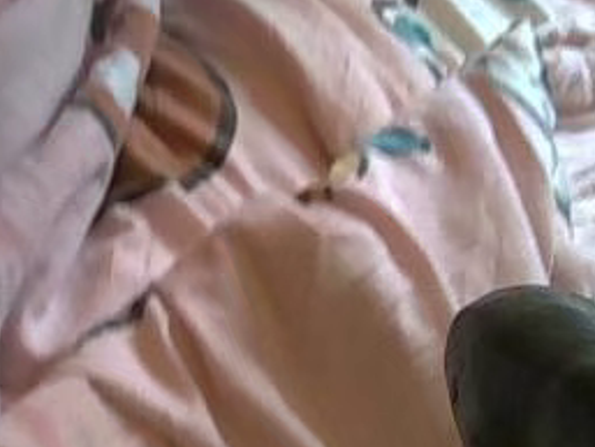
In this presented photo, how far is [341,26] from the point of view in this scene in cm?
58.8

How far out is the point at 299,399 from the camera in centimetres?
35.1

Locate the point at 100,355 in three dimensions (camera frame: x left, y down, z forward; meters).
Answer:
(0.076, 0.050, 0.346)

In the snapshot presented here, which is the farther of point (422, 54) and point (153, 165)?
point (422, 54)

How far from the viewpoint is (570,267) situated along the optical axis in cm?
42.7

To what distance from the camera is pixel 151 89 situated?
51.8 centimetres

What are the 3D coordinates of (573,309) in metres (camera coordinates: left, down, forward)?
(-0.026, 0.008, 0.094)

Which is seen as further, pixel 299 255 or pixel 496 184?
pixel 496 184

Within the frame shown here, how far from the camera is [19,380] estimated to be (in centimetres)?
35.4

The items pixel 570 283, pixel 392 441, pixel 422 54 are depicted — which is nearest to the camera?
pixel 392 441

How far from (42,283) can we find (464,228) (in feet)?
0.598

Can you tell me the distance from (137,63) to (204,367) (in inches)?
8.08

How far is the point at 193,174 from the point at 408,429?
0.190 metres

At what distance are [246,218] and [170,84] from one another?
161mm

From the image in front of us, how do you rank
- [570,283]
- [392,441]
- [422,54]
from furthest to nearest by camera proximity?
[422,54], [570,283], [392,441]

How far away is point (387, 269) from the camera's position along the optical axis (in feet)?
1.222

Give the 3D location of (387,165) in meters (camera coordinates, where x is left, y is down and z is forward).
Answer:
(-0.040, -0.026, 0.446)

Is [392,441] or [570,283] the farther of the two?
[570,283]

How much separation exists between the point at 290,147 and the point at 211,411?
8.06 inches

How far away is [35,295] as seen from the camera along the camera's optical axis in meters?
0.370

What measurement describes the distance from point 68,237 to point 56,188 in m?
0.022

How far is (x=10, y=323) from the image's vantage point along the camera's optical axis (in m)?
0.359

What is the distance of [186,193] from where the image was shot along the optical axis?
1.522 feet
